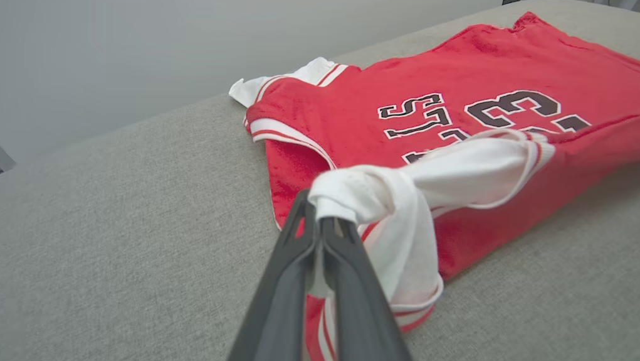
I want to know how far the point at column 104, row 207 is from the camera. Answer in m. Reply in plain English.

Close to 0.246 m.

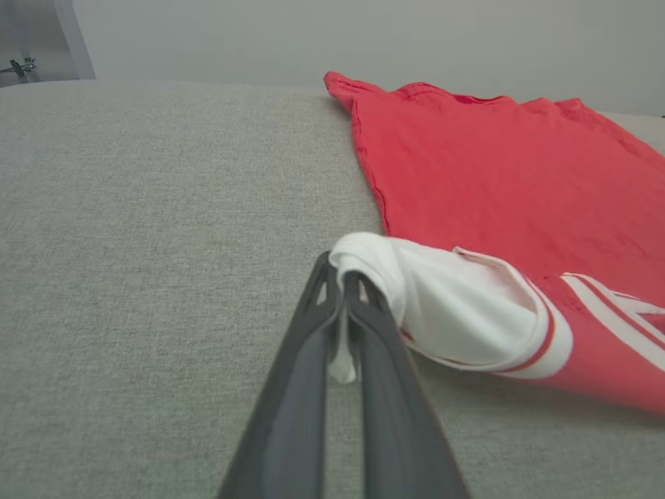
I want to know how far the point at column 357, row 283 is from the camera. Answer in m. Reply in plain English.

Close to 0.089 m.

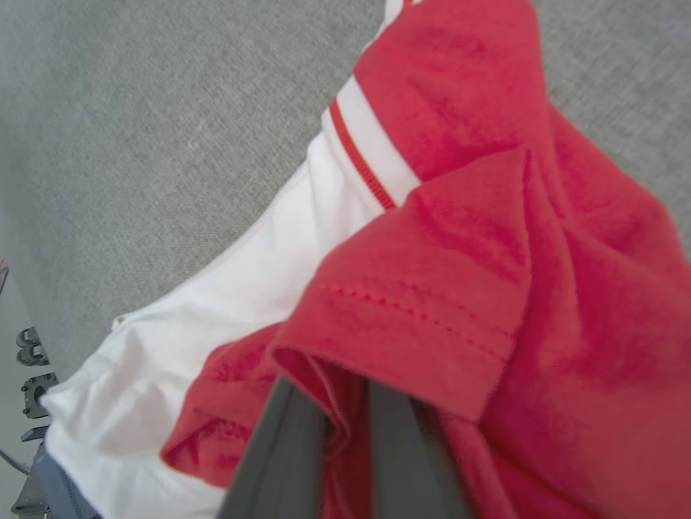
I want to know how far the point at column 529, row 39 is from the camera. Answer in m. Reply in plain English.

Close to 0.080 m.

